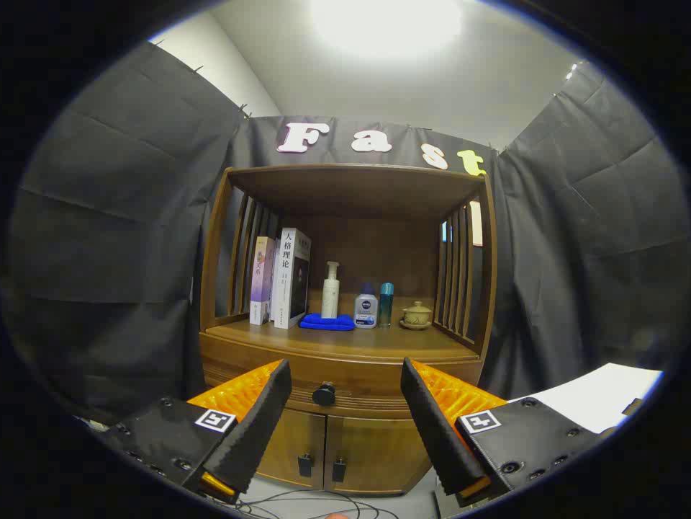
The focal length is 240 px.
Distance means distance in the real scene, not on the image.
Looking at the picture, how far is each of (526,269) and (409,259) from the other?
0.77 m

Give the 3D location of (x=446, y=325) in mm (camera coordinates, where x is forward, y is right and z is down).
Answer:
(570, 272, 202)

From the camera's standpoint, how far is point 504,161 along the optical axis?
1353 millimetres

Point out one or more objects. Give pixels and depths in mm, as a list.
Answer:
- wooden cabinet [348, 346]: 422 mm
- blue cloth [327, 322]: 556 mm
- countertop [384, 342]: 457 mm
- small white bottle [366, 306]: 603 mm
- dark round knob [324, 394]: 298 mm
- white pump bottle [331, 290]: 625 mm

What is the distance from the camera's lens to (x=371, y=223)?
763 mm

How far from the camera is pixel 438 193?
0.50 meters

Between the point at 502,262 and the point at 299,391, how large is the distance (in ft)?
4.16

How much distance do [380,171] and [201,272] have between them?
874mm

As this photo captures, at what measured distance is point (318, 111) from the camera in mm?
1825

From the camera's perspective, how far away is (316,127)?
4.374 ft

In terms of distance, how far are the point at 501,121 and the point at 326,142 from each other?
1689mm

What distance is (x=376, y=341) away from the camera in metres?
0.47

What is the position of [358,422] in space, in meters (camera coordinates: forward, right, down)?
(0.320, 0.021, 0.326)

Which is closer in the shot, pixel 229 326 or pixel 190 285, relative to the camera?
pixel 229 326

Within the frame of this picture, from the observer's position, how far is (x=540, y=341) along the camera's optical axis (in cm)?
74.6

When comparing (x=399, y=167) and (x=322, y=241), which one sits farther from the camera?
(x=322, y=241)

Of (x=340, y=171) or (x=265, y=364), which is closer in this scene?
(x=265, y=364)

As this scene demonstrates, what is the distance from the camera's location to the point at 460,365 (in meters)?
0.33
